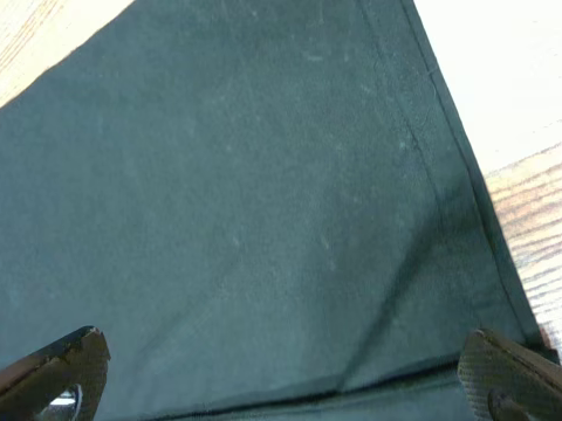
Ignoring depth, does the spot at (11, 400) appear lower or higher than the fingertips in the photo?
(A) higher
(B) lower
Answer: B
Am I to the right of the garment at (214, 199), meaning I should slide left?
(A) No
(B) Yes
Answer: B
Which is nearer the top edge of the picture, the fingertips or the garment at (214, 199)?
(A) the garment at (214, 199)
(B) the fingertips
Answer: A
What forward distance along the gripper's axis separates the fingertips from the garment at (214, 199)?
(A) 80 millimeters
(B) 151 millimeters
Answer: B
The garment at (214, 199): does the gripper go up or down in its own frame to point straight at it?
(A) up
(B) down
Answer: B
